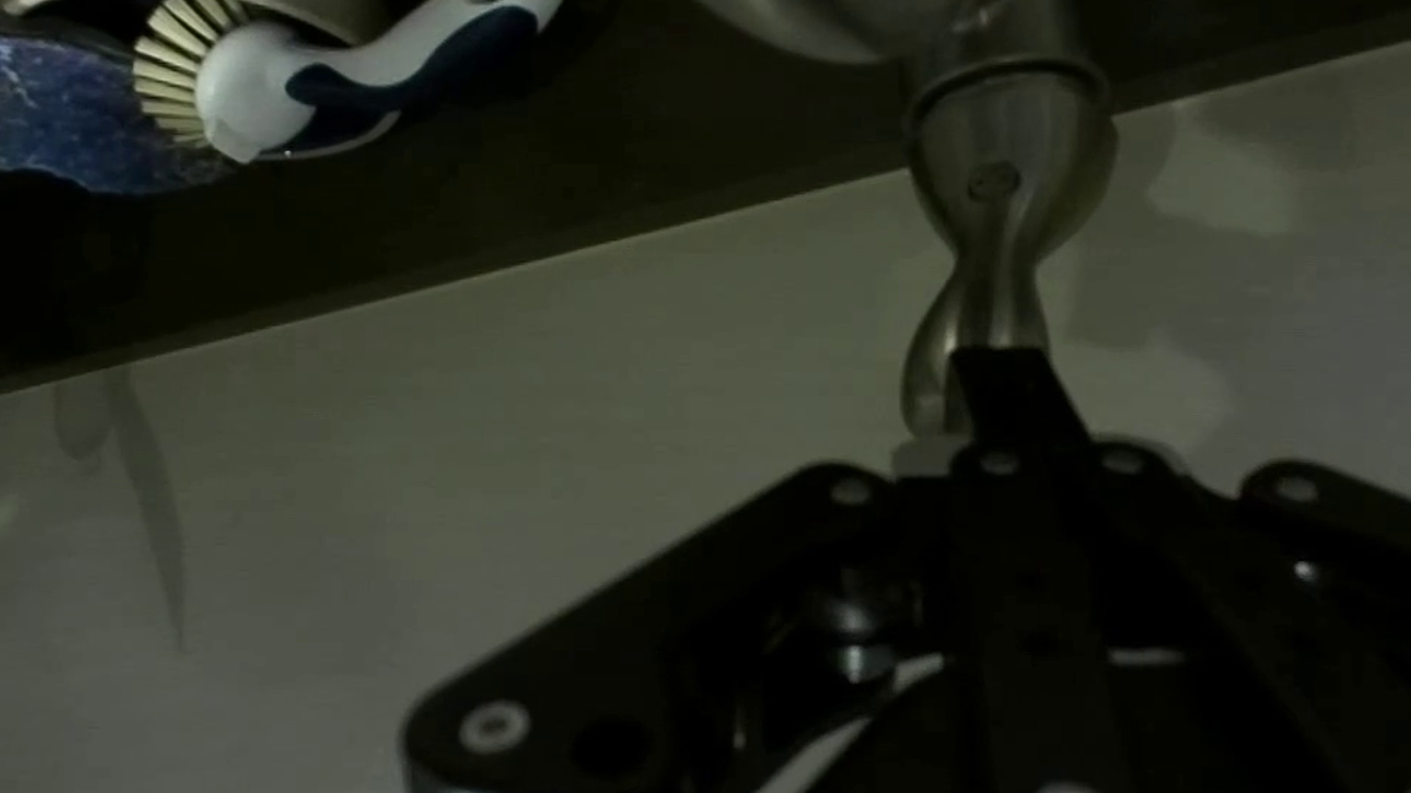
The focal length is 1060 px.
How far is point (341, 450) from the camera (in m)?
0.460
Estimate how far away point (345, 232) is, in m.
0.468
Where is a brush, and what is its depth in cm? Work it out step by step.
Pixel: (248, 92)
Endpoints: (136, 89), (537, 34)
Span in the image = sqrt((537 - 136)^2 + (89 - 34)^2) = 405 px
True span ≈ 14.2 cm
Distance from the camera = focal length * true span / span in the image = 1060 * 14.2 / 405 = 37.2 cm
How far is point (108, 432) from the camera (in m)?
0.523
